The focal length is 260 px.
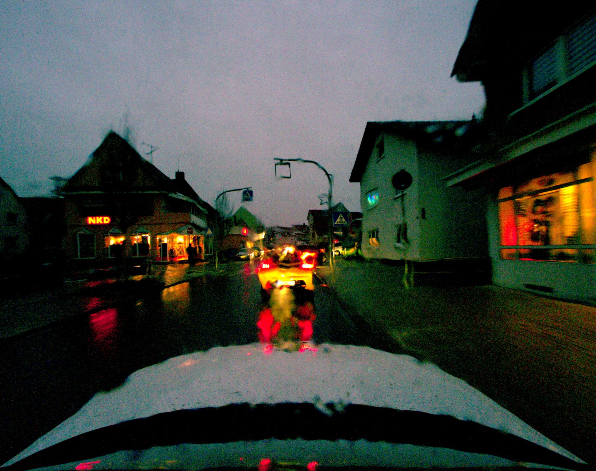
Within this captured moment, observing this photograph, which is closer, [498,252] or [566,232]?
[566,232]

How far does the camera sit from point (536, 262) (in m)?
6.81

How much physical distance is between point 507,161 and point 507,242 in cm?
256

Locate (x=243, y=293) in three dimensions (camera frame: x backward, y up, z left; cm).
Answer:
(-833, -186, 179)

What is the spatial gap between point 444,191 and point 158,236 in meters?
24.3

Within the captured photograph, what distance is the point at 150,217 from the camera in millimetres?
24813

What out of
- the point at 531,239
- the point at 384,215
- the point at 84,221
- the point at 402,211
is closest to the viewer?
the point at 531,239

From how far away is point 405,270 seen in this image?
42.1 ft

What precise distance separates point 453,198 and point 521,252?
6098 mm

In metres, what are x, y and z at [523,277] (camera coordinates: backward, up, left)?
(-7.20, -1.12, -5.91)

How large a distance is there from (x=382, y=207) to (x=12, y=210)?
128 feet

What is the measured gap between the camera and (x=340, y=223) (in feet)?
44.5

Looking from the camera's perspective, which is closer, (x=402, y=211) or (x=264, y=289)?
(x=264, y=289)

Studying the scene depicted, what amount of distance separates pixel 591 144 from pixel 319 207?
9.64 m

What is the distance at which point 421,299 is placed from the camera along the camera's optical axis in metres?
6.72

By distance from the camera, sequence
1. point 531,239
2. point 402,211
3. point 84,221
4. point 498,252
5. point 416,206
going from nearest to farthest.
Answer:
1. point 531,239
2. point 498,252
3. point 416,206
4. point 402,211
5. point 84,221

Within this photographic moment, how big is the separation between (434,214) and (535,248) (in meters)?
5.93

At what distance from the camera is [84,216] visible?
2394 centimetres

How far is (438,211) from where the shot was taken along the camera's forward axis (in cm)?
1273

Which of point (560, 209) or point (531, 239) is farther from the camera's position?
point (531, 239)

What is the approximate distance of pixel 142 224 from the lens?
24.7 metres

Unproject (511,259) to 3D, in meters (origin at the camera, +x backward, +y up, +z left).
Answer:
(-7.60, -0.68, -5.92)

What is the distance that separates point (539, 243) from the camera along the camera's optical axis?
22.3ft
